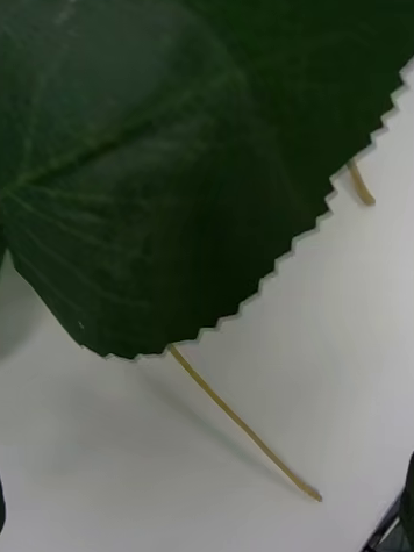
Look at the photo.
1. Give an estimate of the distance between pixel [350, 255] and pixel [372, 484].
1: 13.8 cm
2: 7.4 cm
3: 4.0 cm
1
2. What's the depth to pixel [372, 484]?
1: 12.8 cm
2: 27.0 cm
2
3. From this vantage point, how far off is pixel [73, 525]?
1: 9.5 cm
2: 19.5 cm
2
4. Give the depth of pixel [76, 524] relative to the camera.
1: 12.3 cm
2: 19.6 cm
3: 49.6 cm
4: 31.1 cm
2
